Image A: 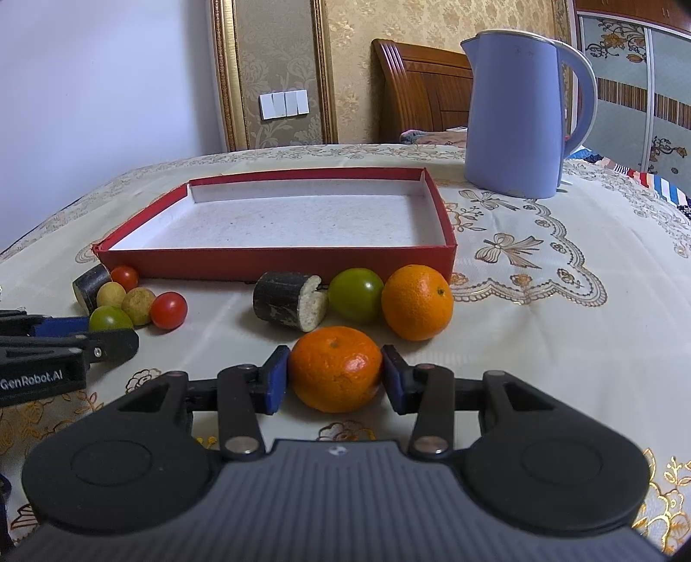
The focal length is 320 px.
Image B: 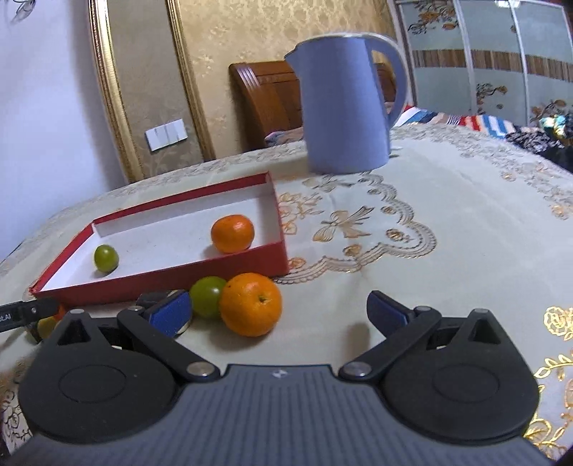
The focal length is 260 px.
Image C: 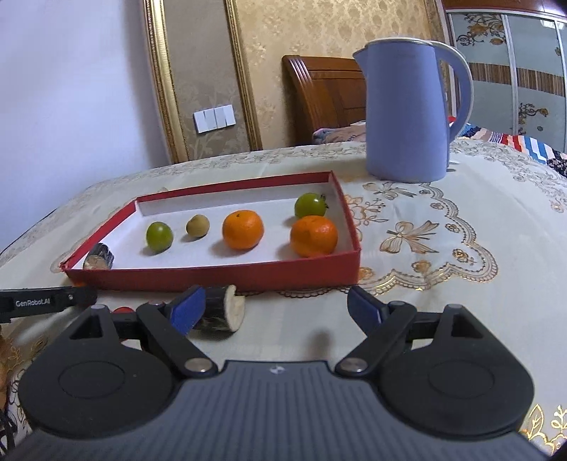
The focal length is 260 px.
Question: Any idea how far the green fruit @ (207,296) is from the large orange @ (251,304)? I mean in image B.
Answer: Just about 40 mm.

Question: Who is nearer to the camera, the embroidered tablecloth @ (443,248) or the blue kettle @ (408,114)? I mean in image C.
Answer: I'd say the embroidered tablecloth.

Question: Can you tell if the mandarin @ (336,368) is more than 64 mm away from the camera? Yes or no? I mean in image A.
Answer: Yes.

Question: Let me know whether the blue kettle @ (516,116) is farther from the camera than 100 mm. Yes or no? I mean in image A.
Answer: Yes.

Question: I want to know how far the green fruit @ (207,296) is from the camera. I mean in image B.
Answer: 183 mm or so.

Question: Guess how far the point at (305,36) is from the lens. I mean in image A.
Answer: It's 900 mm away.

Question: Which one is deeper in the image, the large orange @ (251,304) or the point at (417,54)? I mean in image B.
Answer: The point at (417,54), by depth.

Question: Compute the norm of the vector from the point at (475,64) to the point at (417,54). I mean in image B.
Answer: Roughly 807 mm.

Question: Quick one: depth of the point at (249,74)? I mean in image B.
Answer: Somewhere near 1172 mm.

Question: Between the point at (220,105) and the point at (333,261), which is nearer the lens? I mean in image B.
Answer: The point at (333,261) is nearer.

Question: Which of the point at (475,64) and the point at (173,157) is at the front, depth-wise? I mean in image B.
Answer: It looks like the point at (173,157) is nearer.

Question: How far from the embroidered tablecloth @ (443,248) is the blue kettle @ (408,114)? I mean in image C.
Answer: About 226 mm apart.

